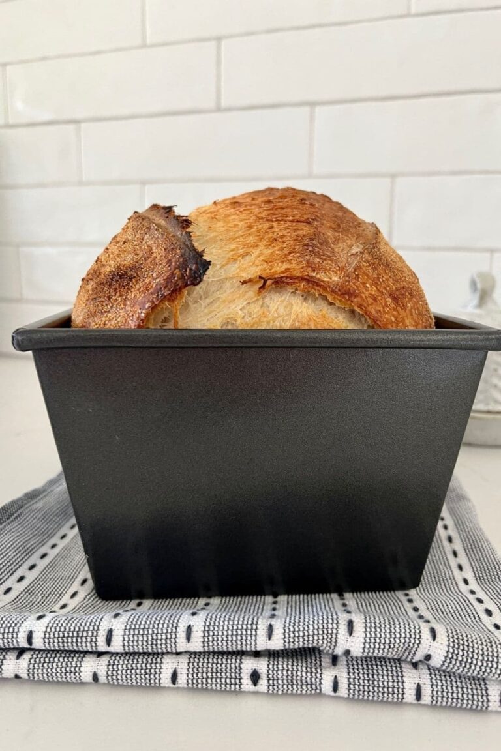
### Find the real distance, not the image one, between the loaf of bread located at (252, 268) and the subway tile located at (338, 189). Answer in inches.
Approximately 12.8 in.

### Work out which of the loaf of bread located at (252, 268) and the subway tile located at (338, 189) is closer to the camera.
The loaf of bread.

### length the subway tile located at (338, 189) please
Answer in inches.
Approximately 7.0 in.

